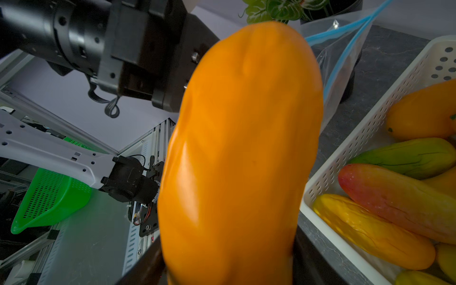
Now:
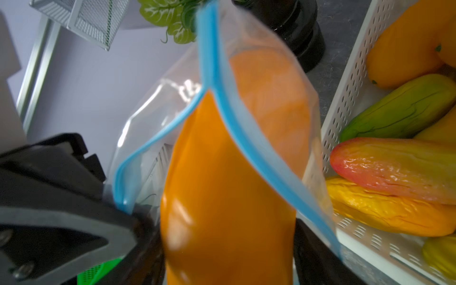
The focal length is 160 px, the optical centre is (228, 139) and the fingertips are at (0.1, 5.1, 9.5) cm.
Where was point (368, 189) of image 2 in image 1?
[364, 209]
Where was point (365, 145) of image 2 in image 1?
[375, 168]
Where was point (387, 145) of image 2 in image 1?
[394, 174]
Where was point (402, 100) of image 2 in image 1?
[412, 149]
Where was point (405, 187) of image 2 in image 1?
[402, 212]
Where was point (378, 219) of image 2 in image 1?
[366, 237]
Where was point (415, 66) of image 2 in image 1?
[428, 128]
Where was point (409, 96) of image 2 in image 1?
[417, 148]
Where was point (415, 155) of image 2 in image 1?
[418, 187]
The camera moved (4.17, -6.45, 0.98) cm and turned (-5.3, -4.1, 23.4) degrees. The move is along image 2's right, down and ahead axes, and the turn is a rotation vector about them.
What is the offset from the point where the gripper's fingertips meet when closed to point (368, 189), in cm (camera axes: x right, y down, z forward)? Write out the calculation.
In image 1: (364, 209)
Lens distortion: small
Corrected for the turn = (364, 209) rotated by (5.3, 4.1, -23.4) degrees = (397, 133)
Shift in y = 133 - 189 = -56 px
Pixels from centre = 133 - 139 = -6 px
Depth = (focal length * move down - pixels from centre * move ahead) / shift = (160 * (-6.45) - (-6) * 0.98) / (-56) = (-1032 - (-5.88)) / (-56) = -1026.12 / (-56) = 18.3 cm
Right of the camera: about 16.0 cm
Down from the camera: about 5.4 cm
From the fingertips = (right, down, depth) - fingertips = (16.0, 5.4, 18.3) - (0.1, 5.1, 9.5) = (15.9, 0.3, 8.8) cm
Would the fingertips close on that exact spot? no
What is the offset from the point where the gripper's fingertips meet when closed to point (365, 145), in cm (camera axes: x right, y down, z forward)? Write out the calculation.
In image 1: (375, 168)
Lens distortion: small
Corrected for the turn = (375, 168) rotated by (5.3, 4.1, -23.4) degrees = (395, 87)
Shift in y = 87 - 145 = -58 px
Pixels from centre = 87 - 139 = -52 px
Depth = (focal length * move down - pixels from centre * move ahead) / shift = (160 * (-6.45) - (-52) * 0.98) / (-58) = (-1032 - (-50.96)) / (-58) = -981.04 / (-58) = 16.9 cm
Right of the camera = (x - centre x) * depth / focal length = (365 - 228) * 16.9 / 160 = 14.5 cm
Down from the camera = (y - centre y) * depth / focal length = (145 - 139) * 16.9 / 160 = 0.6 cm
From the fingertips = (right, down, depth) - fingertips = (14.5, 0.6, 16.9) - (0.1, 5.1, 9.5) = (14.4, -4.5, 7.4) cm
Would the fingertips close on that exact spot? no
